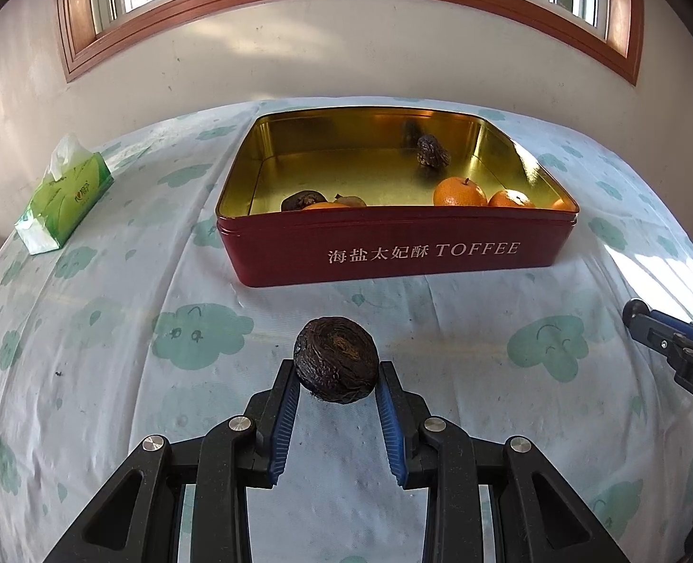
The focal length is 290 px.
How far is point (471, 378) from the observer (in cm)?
13.4

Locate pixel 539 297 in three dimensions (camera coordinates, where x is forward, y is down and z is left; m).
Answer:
(0.166, 0.010, -0.130)

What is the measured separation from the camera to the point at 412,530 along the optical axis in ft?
0.287

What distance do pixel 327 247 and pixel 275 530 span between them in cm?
14.1

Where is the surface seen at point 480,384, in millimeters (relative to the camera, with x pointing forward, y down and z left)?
(131, 52, -69)

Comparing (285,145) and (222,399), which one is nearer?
(222,399)

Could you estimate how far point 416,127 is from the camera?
0.893 feet

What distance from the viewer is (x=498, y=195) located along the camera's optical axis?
0.191m

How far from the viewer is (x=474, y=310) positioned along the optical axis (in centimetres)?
16.0

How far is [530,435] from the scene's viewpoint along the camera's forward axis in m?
0.111

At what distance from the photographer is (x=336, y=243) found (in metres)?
0.152

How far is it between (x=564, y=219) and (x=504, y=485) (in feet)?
0.555

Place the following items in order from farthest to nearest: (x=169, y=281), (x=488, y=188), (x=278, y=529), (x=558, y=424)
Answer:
1. (x=488, y=188)
2. (x=169, y=281)
3. (x=558, y=424)
4. (x=278, y=529)

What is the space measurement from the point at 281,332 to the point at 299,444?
0.061 metres

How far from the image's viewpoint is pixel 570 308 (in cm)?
16.0

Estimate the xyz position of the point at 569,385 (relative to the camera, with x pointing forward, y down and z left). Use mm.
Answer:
(125, 58, -131)

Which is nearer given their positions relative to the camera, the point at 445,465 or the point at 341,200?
the point at 445,465

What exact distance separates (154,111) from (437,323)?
76.8 centimetres

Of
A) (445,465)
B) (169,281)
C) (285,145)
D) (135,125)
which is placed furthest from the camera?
(135,125)

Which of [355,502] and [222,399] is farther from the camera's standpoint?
[222,399]

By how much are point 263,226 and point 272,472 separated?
11.1 cm

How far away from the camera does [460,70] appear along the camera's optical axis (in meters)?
0.475
